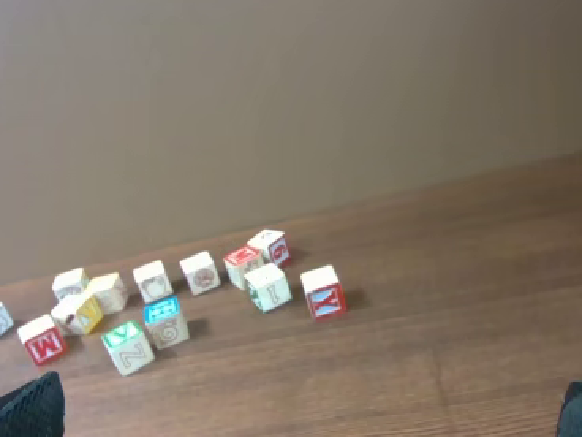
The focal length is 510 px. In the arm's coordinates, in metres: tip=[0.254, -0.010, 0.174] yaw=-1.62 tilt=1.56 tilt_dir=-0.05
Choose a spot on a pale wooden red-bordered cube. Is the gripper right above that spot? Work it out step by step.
Pale wooden red-bordered cube: at (321, 284)
Where the gripper would land: below the image
Offset right in the image ≈ -0.028 m
Offset up in the image ≈ 0.298 m
Image right, in the arm's axes = (cos(yaw), sin(yaw)) = (cos(-1.62), sin(-1.62)) = (-0.049, -0.999)
Image up, in the arm's axes = (-sin(yaw), cos(yaw)) = (0.999, -0.049)
Move = offset right × image right + offset up × image up = -0.028 × (-0.049, -0.999) + 0.298 × (0.999, -0.049) = (0.299, 0.013) m
Target = tip + move = (0.254, -0.010) + (0.299, 0.013) = (0.553, 0.003) m
Distance to move = √(0.299² + 0.013²) = 0.299 m
Lined up (within 0.02 m)? 0.299 ≥ 0.02, so no
